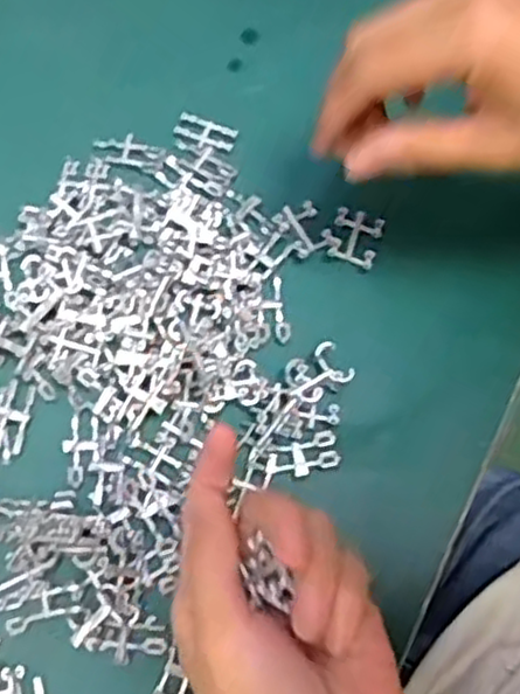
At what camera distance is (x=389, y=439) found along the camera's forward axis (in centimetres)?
36.8

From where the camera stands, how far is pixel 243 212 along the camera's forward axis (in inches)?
15.75

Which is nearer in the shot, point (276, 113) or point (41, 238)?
point (41, 238)

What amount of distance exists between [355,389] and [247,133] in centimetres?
14.7

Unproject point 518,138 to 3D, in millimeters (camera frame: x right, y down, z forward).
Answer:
(87, -69, 293)

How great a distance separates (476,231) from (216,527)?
20.4 centimetres

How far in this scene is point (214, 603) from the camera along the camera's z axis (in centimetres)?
25.7

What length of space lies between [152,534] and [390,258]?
0.171 m

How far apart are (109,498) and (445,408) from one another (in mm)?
157

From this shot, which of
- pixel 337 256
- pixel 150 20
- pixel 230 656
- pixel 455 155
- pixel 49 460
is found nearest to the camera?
pixel 230 656

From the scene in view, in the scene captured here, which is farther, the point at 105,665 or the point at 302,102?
the point at 302,102

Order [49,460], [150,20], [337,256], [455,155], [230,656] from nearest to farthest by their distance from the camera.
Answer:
[230,656]
[455,155]
[49,460]
[337,256]
[150,20]

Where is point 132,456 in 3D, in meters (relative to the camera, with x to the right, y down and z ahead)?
(-0.056, 0.049, 0.352)

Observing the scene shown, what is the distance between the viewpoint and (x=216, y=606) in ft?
0.840

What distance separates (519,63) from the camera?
0.919 feet

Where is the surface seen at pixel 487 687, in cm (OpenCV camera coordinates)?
(11.2, 16.9, 39.2)

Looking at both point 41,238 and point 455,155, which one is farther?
point 41,238

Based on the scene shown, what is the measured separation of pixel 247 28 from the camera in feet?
1.464

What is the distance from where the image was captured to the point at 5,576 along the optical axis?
33.0 centimetres

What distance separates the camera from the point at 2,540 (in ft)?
1.100

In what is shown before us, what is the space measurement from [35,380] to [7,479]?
47mm

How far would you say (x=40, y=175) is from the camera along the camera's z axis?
40.0cm

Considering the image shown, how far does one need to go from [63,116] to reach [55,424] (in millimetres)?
158
